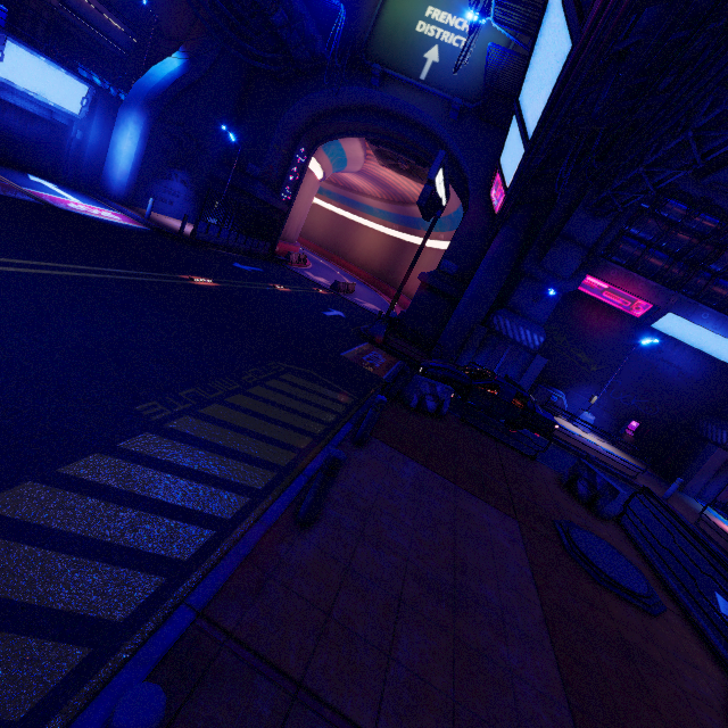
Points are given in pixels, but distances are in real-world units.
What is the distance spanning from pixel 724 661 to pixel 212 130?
29684mm

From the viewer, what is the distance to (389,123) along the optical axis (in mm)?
23828

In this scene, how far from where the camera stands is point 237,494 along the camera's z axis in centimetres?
483

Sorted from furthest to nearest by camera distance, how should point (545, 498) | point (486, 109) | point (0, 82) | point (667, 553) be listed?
point (486, 109) > point (0, 82) > point (667, 553) > point (545, 498)

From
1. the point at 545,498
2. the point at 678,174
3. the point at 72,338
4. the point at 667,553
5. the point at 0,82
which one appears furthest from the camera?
the point at 0,82

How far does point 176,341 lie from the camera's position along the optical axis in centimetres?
807

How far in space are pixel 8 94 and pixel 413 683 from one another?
79.4ft

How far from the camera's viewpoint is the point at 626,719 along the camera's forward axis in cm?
418

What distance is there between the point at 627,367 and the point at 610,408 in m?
2.62

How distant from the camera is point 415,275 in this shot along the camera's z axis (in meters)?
43.9

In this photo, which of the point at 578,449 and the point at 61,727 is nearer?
the point at 61,727

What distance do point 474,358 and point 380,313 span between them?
571 centimetres

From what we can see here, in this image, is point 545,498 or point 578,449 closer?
point 545,498

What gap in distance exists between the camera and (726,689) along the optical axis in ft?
18.1

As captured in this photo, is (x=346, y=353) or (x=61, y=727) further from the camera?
(x=346, y=353)

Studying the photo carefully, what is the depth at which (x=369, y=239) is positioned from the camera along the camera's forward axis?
5744 cm

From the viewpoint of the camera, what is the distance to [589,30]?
194 inches

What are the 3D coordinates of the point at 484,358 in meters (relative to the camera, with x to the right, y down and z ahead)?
(6.50, -0.28, 19.72)

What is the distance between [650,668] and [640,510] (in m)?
9.58

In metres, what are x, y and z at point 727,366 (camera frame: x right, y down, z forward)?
(20.17, 0.16, 20.20)

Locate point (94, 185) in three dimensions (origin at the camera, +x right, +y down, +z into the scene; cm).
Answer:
(-1463, -968, 1980)

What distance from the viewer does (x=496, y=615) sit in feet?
15.5

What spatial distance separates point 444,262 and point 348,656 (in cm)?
2119
